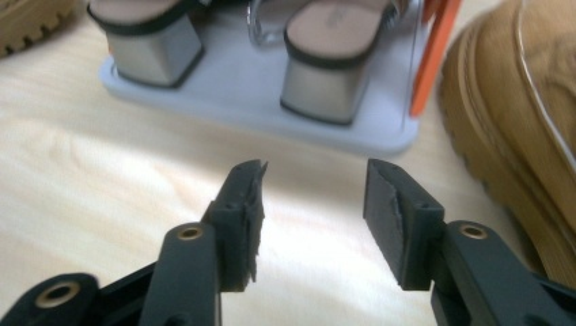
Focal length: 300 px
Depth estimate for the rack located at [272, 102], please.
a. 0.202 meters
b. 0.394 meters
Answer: a
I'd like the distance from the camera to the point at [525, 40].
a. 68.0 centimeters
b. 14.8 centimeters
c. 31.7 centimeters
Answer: b
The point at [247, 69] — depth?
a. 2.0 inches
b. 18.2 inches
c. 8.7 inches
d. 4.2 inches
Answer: c
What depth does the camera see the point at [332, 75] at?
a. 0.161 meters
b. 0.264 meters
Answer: a
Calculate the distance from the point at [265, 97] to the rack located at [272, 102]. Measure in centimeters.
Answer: 0.7 centimeters.
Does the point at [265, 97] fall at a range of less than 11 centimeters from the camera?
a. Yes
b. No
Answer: b
